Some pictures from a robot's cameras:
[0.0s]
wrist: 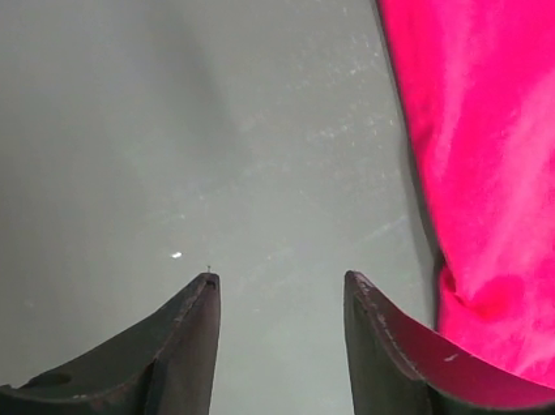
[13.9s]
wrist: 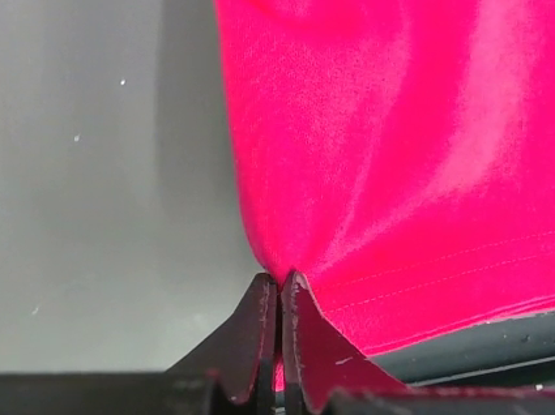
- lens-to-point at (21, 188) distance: 0.16 m
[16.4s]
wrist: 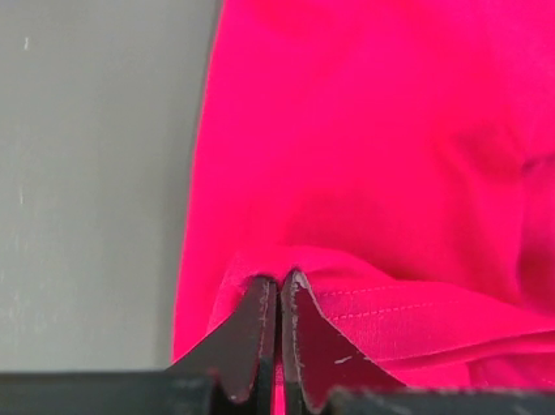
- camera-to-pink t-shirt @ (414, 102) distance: 0.18 m
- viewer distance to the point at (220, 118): 0.18 m
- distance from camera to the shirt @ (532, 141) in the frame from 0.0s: 0.26 m
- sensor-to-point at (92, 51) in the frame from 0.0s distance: 0.20 m
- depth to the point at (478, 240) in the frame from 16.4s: 0.19 m
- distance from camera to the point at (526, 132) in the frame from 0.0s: 0.26 m
